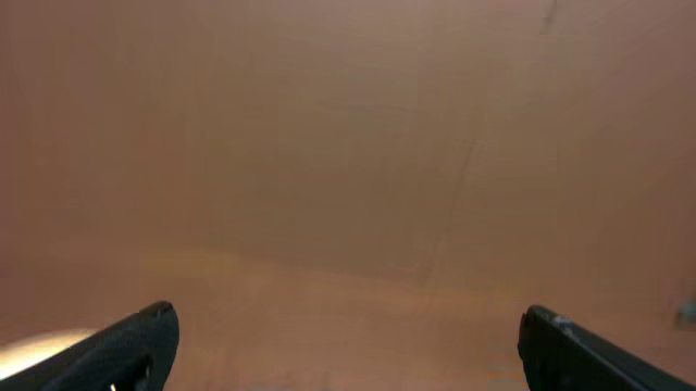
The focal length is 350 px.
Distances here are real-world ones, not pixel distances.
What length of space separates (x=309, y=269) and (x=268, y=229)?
0.377 feet

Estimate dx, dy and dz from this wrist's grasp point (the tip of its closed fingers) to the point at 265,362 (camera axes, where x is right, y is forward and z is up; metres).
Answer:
(-0.110, 0.369, -0.185)

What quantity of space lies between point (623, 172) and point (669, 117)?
0.410 ft

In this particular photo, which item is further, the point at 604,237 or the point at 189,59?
the point at 604,237

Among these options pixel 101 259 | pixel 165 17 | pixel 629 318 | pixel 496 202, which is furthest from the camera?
pixel 629 318

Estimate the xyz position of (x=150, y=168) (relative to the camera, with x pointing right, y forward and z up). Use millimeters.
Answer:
(-330, 581, 46)

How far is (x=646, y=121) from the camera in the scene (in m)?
0.67

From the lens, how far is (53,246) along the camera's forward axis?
1.892 feet

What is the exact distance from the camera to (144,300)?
0.52 m

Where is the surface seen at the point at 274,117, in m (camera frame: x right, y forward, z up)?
(-0.123, 0.579, 0.130)

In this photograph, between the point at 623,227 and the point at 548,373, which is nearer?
the point at 548,373

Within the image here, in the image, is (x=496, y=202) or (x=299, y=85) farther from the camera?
(x=496, y=202)

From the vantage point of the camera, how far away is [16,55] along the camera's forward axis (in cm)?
50.2

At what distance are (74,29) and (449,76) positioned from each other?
57.1 centimetres

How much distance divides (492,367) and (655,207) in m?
0.52

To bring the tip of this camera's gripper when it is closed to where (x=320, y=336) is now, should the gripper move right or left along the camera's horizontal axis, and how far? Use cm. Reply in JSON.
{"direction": "left", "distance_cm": 4.4}

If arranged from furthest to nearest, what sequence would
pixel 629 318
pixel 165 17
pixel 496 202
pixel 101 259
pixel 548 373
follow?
pixel 629 318 > pixel 496 202 > pixel 101 259 > pixel 165 17 > pixel 548 373

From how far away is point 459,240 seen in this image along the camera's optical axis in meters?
0.71

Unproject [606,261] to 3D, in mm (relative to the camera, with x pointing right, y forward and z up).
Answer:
(570, 777, -143)

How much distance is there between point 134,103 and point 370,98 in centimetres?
37.2

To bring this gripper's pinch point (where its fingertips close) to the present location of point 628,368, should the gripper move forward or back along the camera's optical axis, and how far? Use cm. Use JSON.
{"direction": "back", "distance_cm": 3.3}

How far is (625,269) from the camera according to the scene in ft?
2.61

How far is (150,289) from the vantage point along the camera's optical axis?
538mm

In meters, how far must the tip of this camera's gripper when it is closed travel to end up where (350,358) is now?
0.46

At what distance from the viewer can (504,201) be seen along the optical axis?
0.69 meters

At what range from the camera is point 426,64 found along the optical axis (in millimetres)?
582

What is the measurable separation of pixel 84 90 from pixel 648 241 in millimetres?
1125
